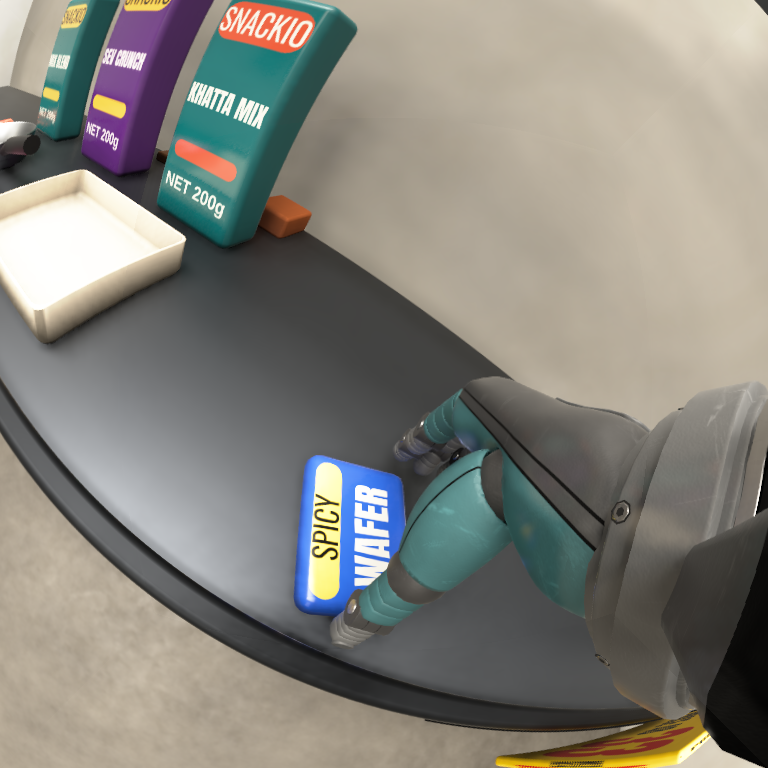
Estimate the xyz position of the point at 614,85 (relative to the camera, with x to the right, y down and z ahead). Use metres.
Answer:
(0.285, -0.369, 0.230)

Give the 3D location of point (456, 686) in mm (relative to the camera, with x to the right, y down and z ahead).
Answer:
(43, 181, 143)

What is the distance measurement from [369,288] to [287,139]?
195mm

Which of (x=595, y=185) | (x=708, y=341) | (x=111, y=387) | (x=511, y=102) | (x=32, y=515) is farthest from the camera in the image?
(x=32, y=515)

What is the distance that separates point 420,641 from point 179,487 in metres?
0.16

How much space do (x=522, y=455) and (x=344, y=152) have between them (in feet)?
1.54

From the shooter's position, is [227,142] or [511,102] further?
[511,102]

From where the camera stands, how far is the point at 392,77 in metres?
0.31

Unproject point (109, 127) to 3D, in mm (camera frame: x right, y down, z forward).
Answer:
(-338, -315, 231)

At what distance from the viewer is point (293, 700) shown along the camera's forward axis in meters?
0.61

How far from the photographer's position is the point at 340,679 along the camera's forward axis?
102mm

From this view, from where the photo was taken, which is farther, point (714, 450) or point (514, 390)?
point (514, 390)

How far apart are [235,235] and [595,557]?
13.62 inches

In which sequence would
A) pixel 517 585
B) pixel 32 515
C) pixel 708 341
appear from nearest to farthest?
pixel 517 585 → pixel 708 341 → pixel 32 515

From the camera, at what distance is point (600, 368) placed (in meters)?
0.45

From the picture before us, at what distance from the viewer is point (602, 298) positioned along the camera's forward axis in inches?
15.60

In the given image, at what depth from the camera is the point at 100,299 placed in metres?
0.17

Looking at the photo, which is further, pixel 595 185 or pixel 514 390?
pixel 595 185

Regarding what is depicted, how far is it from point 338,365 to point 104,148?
42.6 centimetres

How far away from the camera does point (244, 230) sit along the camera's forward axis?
293 mm

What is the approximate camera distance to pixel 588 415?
6.9 centimetres

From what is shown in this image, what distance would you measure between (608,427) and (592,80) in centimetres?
47.0

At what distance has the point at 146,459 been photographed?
0.480ft
